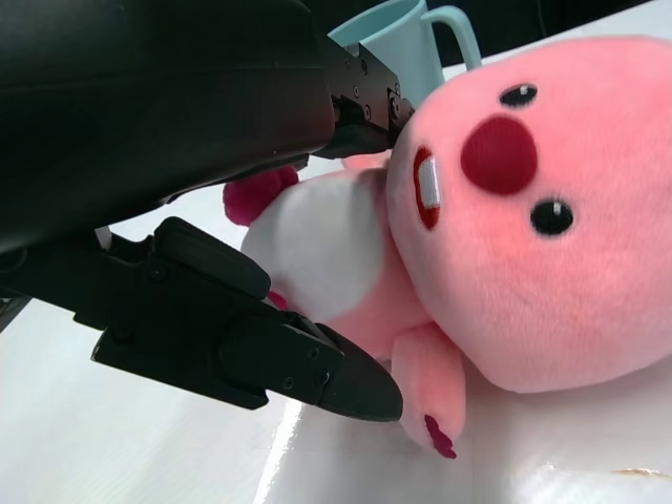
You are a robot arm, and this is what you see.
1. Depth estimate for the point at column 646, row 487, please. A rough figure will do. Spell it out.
one hundred twenty-seven millimetres
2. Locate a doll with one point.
column 525, row 240
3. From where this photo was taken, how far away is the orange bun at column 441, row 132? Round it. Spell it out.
no orange bun in view
